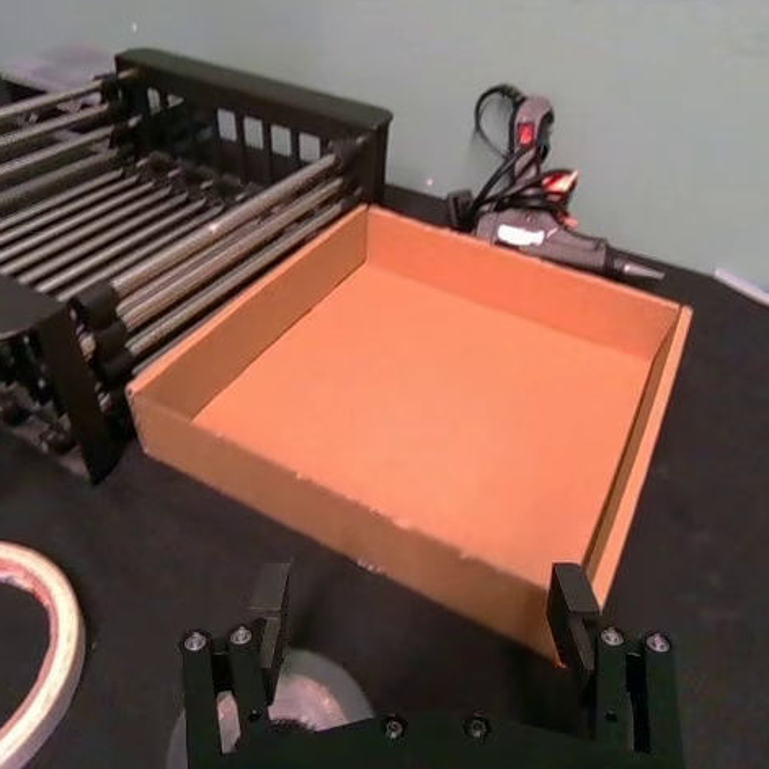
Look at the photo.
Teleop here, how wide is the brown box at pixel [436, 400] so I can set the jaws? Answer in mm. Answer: about 202 mm
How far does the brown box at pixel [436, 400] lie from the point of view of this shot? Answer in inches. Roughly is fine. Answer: about 13 in
